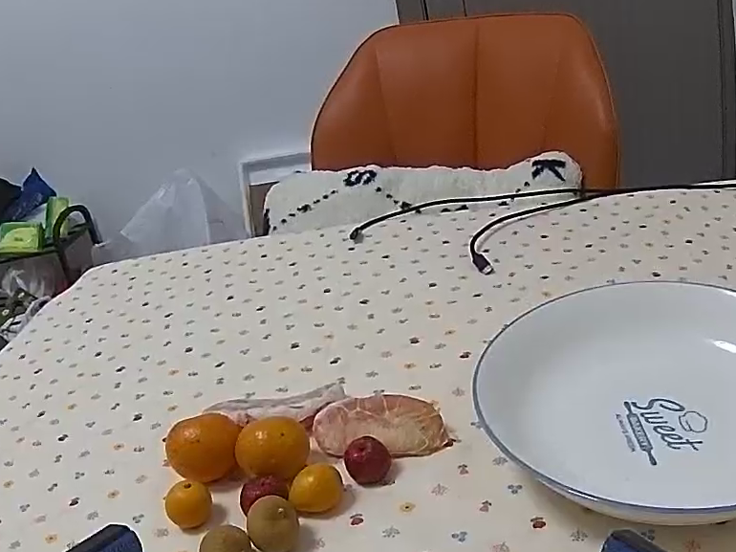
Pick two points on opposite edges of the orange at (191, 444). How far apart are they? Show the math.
True size ≈ 4.0 cm
Opposite edges: (164, 441), (235, 451)
Size in pixels = √((235 − 164)² + (451 − 441)²) = 72 px
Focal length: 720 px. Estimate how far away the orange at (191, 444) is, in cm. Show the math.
Depth = focal length × true size / size in pixels = 720 × 4.0 / 72 = 40.0 cm
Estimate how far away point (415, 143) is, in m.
1.057
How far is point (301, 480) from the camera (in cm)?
35.5
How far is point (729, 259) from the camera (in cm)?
51.9
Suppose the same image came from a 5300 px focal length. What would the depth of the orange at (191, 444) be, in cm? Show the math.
Depth = focal length × true size / size in pixels = 5300 × 4.0 / 72 = 294.4 cm
